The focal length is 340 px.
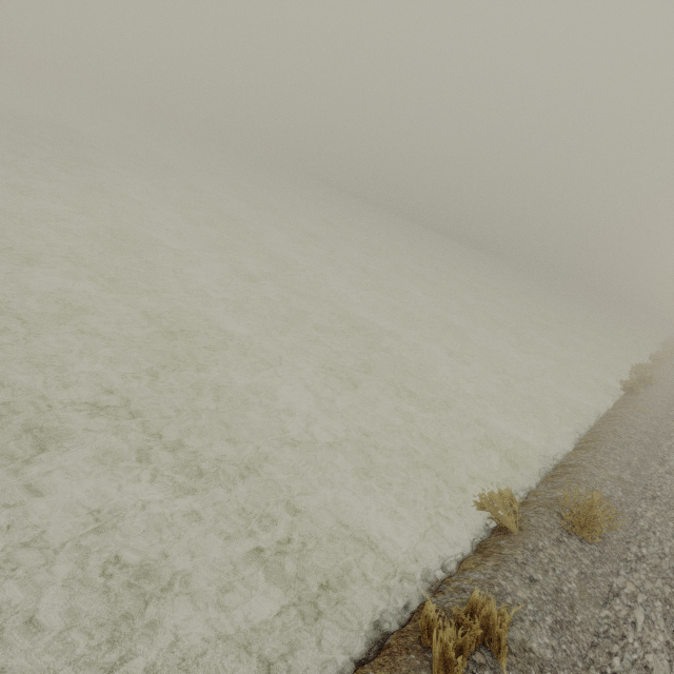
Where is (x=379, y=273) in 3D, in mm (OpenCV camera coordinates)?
(2456, -3669, 19406)

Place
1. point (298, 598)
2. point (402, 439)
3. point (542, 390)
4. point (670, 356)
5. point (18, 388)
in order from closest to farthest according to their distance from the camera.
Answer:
point (298, 598) → point (18, 388) → point (402, 439) → point (542, 390) → point (670, 356)

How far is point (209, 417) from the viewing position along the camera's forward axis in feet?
18.8

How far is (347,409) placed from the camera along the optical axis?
7.27 meters

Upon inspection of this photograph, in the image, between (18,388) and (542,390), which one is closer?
(18,388)

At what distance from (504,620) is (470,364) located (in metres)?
9.59

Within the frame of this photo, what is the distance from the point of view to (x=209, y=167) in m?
30.5

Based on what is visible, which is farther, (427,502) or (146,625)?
(427,502)

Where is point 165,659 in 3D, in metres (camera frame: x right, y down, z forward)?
(-1.57, 2.96, 3.09)

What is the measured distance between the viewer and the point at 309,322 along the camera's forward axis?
34.0ft

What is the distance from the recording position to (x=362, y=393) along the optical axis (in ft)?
26.3

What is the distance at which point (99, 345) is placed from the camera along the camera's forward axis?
6.31 m

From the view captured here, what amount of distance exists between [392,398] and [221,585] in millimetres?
5395

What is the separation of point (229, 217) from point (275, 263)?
215 inches

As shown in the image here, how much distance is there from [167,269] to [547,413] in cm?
1258

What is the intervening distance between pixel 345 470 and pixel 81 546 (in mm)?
3615

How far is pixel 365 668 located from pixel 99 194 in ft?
53.8

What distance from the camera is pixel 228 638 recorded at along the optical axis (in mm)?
3367

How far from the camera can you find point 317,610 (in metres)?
3.83

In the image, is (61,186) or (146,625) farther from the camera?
(61,186)

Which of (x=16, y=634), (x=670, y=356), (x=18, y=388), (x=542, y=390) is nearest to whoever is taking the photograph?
(x=16, y=634)

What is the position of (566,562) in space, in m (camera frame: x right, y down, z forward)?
(2.85, 2.81, 4.19)
